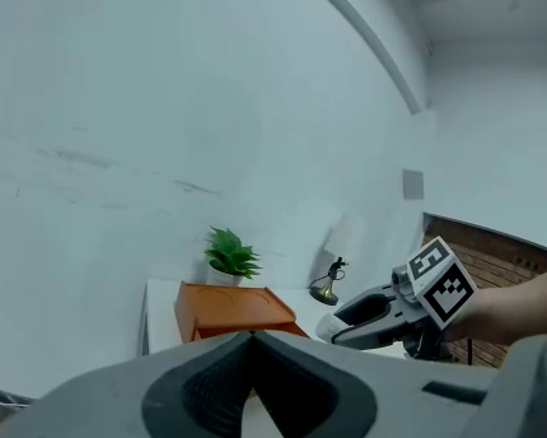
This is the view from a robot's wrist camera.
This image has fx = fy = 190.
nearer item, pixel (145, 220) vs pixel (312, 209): pixel (145, 220)
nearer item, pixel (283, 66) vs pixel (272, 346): pixel (272, 346)
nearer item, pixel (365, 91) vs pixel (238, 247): pixel (238, 247)
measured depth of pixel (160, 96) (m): 0.410
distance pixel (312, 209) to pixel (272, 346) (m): 0.735
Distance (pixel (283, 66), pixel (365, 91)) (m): 0.539
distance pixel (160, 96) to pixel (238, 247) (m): 0.463
